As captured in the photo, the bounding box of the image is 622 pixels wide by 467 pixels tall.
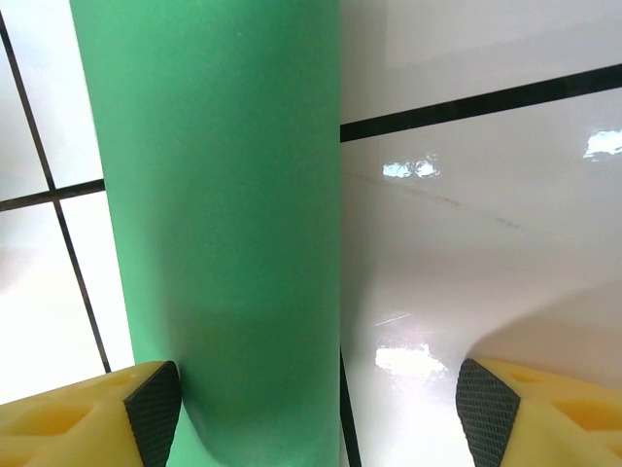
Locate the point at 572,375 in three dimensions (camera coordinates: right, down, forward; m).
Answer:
(0.057, 0.030, 0.082)

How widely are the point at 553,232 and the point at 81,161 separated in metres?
0.14

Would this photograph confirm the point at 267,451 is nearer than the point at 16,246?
Yes

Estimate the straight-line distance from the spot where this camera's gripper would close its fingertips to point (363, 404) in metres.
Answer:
0.02

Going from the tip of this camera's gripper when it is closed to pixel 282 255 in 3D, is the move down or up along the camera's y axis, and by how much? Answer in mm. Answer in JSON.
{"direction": "up", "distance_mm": 31}

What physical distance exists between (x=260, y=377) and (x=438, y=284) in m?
0.05

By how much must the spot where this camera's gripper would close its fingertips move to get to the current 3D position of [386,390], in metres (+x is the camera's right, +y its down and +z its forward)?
(0.018, 0.006, 0.009)

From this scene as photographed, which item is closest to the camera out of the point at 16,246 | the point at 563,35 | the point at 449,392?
the point at 563,35

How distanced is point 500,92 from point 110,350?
6.04 inches

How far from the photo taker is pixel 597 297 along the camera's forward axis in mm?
77

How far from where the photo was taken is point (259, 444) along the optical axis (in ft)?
0.31

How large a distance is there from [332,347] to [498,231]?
0.152 ft

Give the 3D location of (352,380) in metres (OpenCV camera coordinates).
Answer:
(0.011, 0.039, 0.105)

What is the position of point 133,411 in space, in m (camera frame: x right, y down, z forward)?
(-0.034, 0.033, 0.072)

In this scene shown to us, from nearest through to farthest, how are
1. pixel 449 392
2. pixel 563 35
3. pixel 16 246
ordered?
pixel 563 35
pixel 449 392
pixel 16 246

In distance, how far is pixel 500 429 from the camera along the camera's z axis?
2.91 inches

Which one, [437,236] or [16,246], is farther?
[16,246]

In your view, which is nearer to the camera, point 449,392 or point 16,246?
point 449,392

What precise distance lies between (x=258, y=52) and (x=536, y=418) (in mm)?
79

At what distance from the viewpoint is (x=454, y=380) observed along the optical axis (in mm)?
94

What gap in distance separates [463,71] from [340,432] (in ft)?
0.33

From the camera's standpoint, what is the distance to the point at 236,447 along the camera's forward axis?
0.10 m

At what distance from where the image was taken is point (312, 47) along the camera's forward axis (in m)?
0.07

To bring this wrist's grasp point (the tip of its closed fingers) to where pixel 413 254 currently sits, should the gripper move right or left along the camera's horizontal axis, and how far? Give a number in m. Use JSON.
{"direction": "right", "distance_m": 0.022}

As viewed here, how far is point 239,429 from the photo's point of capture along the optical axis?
0.311 ft

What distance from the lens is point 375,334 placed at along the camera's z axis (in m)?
0.10

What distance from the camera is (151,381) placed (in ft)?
0.26
